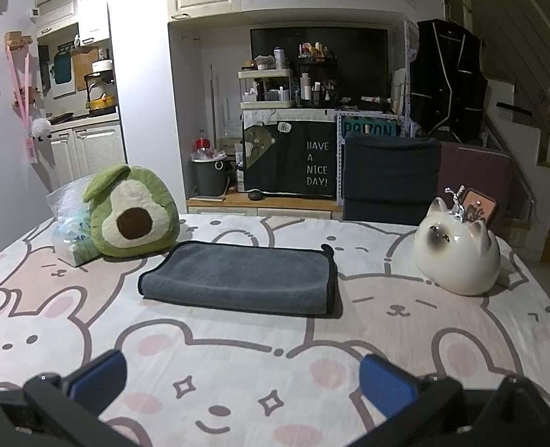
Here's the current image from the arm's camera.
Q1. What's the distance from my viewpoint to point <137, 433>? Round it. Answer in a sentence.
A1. Point <137, 433> sits about 1 foot away.

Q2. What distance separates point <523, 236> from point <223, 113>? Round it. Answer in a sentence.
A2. I get 8 feet.

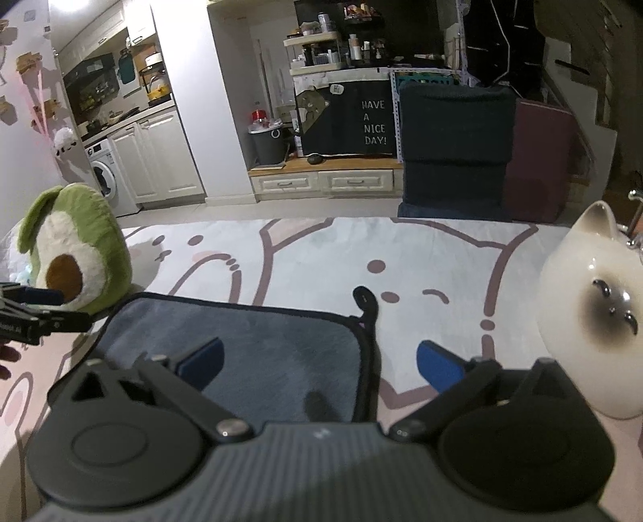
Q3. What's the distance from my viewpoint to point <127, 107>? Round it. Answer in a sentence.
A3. Point <127, 107> sits about 7 feet away.

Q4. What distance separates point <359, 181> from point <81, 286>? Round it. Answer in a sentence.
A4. I get 6 feet.

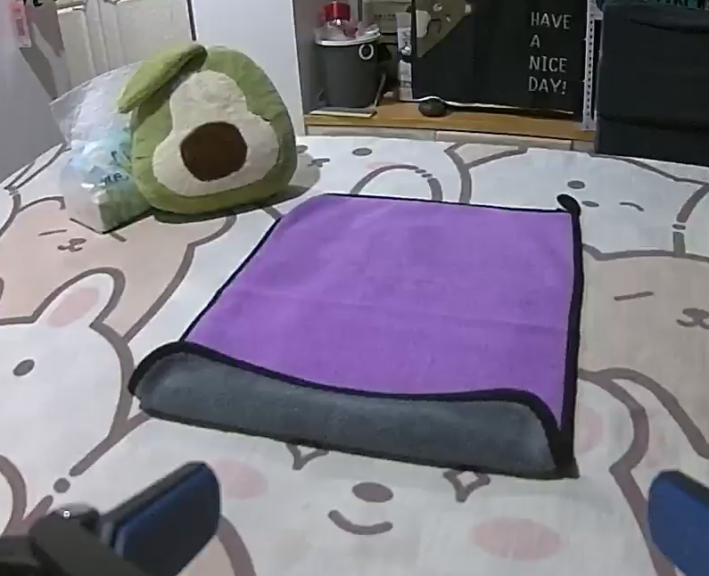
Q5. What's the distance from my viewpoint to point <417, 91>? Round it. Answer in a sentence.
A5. Point <417, 91> sits about 8 feet away.

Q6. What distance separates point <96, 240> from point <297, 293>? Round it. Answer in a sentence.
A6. I get 1 foot.

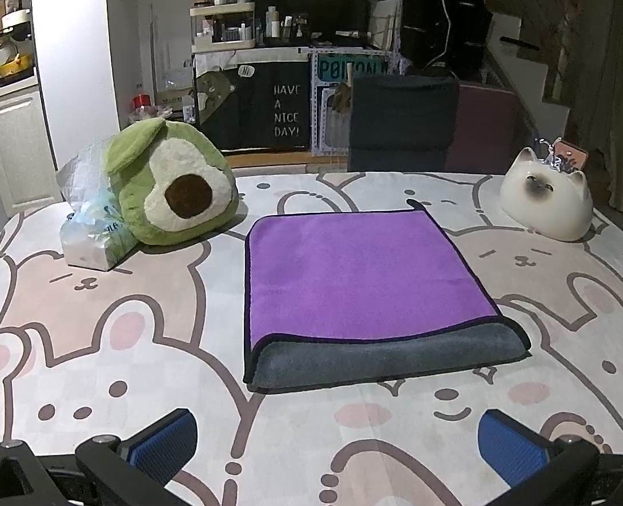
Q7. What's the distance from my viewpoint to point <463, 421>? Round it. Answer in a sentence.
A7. Point <463, 421> sits about 1 foot away.

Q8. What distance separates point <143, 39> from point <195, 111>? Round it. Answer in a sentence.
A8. I get 2 feet.

